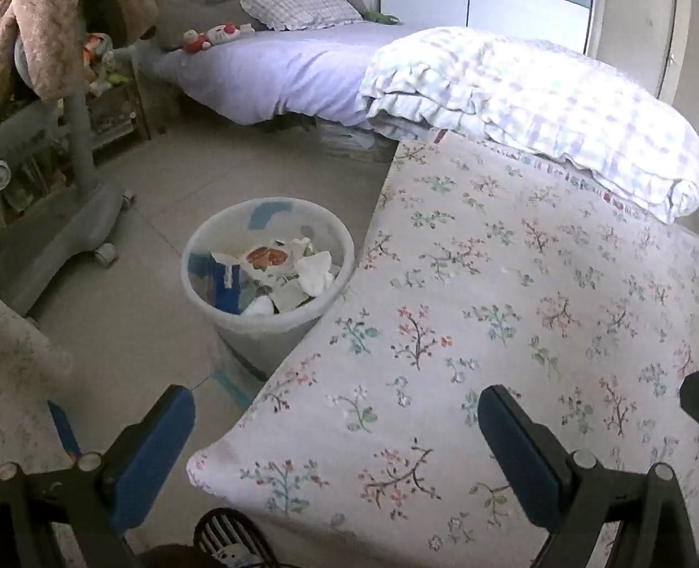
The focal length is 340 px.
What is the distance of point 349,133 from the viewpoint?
1.032 meters

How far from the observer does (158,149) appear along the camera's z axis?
4.120 feet

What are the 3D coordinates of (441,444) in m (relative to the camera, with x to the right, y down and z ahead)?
(0.064, 0.109, 0.209)

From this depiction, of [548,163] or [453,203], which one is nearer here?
[453,203]

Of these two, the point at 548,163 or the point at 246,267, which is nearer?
the point at 246,267

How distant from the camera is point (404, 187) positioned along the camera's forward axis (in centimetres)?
42.1

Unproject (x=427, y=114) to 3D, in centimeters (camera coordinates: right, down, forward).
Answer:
(14.5, -31.2, 56.2)

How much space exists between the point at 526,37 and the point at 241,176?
2172 mm

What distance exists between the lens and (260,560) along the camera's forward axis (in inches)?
12.98

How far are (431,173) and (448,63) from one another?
0.278 m

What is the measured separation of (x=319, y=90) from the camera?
2.578 feet

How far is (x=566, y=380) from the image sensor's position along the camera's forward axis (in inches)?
9.41

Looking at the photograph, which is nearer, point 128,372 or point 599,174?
point 599,174

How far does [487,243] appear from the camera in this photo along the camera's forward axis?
0.351m

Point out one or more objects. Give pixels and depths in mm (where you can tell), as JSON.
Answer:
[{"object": "draped chair", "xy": [46, 25]}, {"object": "floral bedspread", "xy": [515, 300], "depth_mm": 298}]

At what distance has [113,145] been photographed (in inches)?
49.31

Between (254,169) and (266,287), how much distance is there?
85.8cm

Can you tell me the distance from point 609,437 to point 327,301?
286 millimetres
